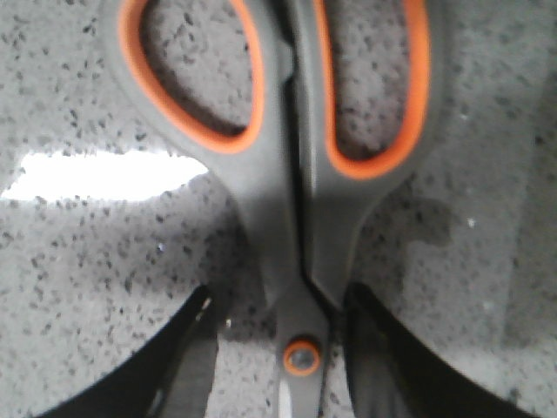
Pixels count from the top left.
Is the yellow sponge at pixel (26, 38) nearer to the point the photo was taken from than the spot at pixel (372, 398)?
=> I can't see the yellow sponge here.
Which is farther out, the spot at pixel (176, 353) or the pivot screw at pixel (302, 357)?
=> Looks like the pivot screw at pixel (302, 357).
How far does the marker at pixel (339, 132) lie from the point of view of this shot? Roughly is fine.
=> No marker in view, so I can't say.
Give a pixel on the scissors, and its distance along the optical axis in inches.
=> (278, 200), 4 inches
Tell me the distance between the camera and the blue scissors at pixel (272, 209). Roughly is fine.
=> I don't see any blue scissors in this image.
